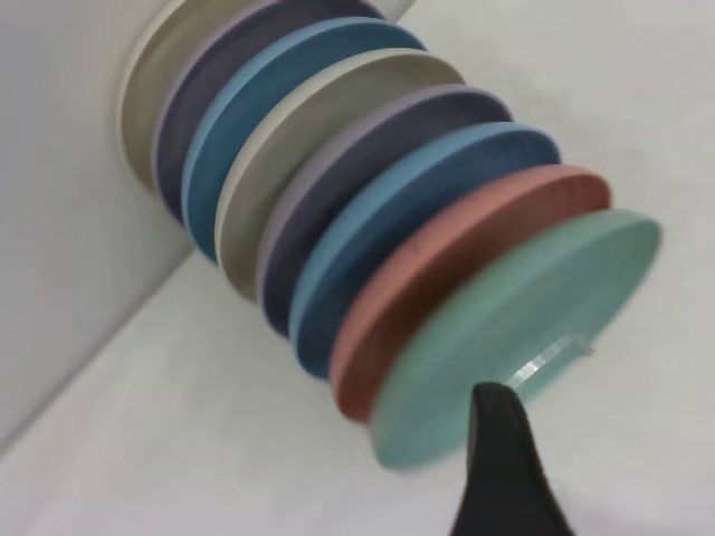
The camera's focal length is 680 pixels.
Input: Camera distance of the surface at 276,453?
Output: about 50.9 cm
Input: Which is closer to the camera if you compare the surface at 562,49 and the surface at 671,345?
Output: the surface at 671,345
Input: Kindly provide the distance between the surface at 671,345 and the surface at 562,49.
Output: about 24.2 cm
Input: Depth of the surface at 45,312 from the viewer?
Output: about 49.7 cm
